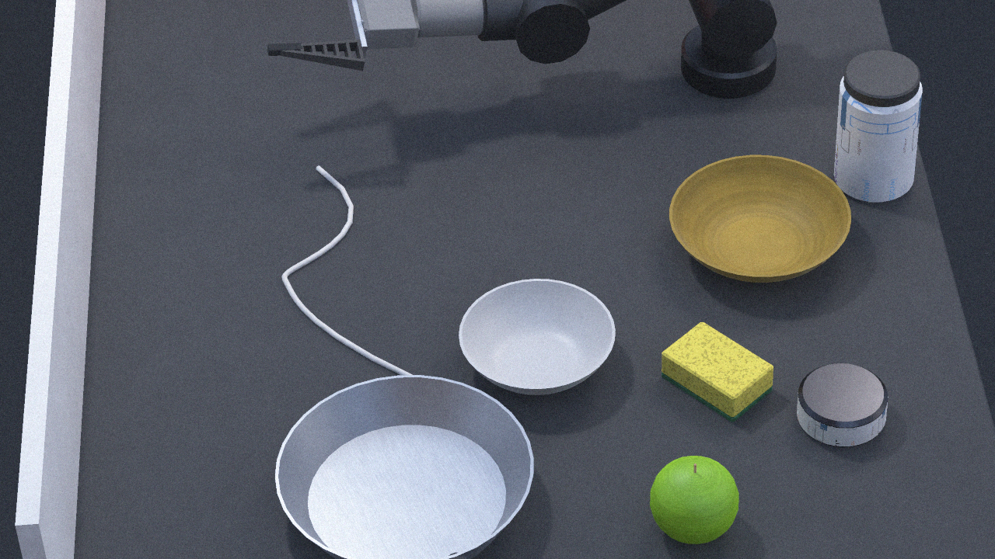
Find which of the bowl at 537,335 and pixel 992,394 lies farther from the camera. Answer: Pixel 992,394.
Say how far the sponge at 717,371 is from pixel 929,160. Answer: 6 ft.
From the camera, how far is the sponge at 717,371? Answer: 9 ft.
